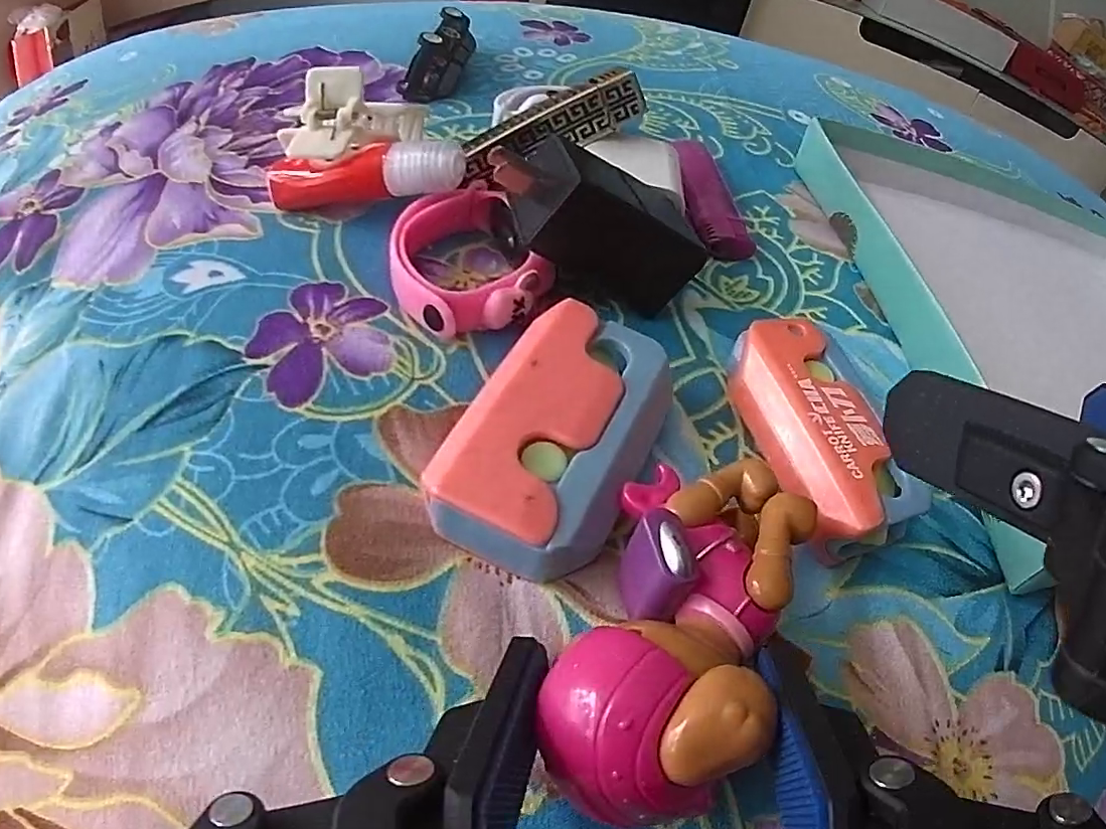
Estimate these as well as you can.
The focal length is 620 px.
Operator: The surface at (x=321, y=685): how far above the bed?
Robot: 0 centimetres
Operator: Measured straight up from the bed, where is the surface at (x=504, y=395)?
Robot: 2 centimetres
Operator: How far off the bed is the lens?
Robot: 13 centimetres
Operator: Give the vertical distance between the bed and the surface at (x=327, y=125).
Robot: 3 centimetres
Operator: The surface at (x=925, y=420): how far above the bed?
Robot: 6 centimetres
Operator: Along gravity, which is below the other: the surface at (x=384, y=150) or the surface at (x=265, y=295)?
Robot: the surface at (x=265, y=295)
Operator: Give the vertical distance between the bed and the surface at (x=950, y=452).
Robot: 6 centimetres
